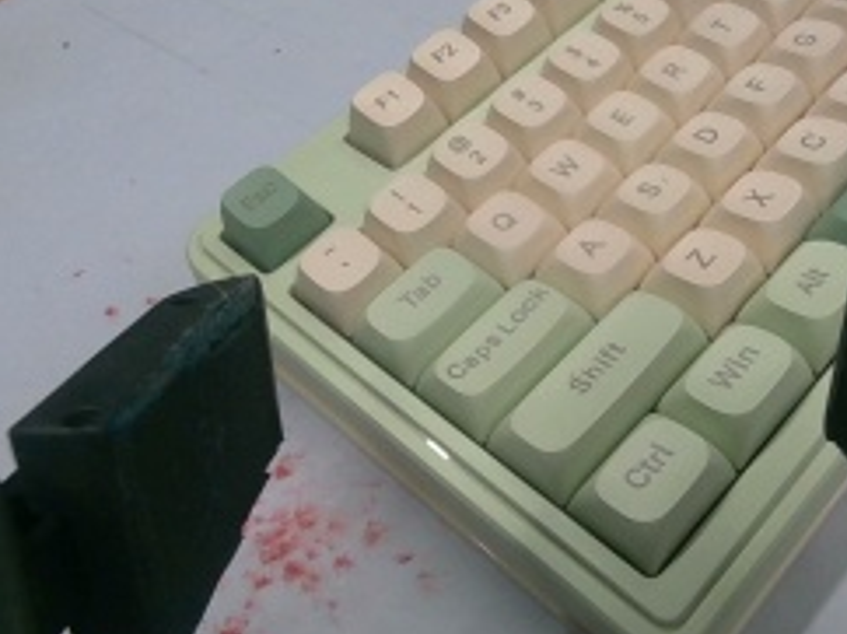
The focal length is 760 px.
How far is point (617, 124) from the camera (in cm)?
16.5
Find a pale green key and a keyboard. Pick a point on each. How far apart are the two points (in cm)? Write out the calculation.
Pale green key: at (659, 481), depth ~ 11.9 cm
Keyboard: at (698, 131), depth ~ 16.0 cm
Difference across the image ~ 7.0 cm
Depth difference = 16.0 - 11.9 = 4.1 cm
Distance = sqrt(difference across the image**2 + depth difference**2) = sqrt(7.0**2 + 4.1**2) = 8.1 cm
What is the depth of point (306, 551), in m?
0.156
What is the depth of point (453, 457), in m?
0.135
